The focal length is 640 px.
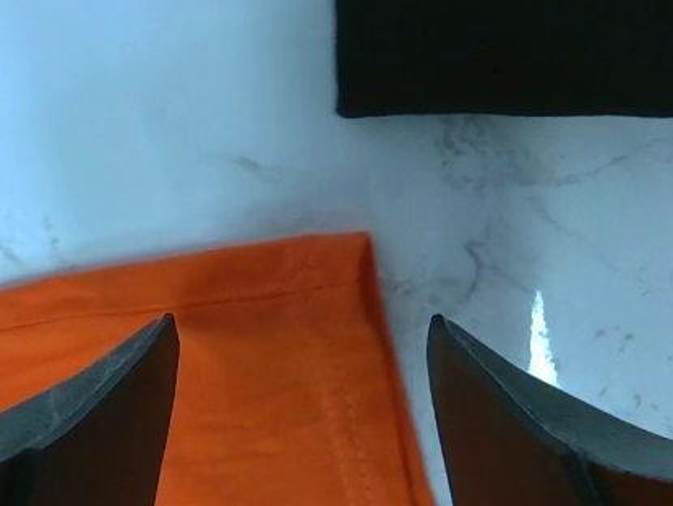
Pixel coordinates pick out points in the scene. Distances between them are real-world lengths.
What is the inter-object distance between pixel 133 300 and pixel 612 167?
4.81 inches

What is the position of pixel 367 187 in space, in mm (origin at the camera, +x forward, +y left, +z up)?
(154, -7, 16)

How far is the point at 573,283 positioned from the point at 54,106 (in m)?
0.14

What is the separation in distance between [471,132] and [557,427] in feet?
0.27

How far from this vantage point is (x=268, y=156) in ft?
0.51

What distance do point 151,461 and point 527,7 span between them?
0.375 feet

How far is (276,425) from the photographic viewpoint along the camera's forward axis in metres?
0.17

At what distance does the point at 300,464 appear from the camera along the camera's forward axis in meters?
0.17

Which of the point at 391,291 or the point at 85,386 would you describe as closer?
the point at 85,386

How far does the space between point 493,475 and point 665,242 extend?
0.08 m

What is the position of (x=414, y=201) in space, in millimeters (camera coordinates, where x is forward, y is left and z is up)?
(153, -19, 12)

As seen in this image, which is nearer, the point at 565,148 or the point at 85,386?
the point at 85,386

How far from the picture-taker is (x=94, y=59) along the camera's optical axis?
0.513 feet

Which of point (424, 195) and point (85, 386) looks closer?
point (85, 386)

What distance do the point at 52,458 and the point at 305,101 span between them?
0.10m

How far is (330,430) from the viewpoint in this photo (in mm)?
167

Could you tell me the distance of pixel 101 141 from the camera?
160 millimetres

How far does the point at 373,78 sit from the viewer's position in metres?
0.13

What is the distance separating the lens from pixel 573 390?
157mm

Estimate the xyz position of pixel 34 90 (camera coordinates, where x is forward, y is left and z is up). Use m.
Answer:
(0.160, 0.078, 0.042)

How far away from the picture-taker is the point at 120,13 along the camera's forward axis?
0.503 ft
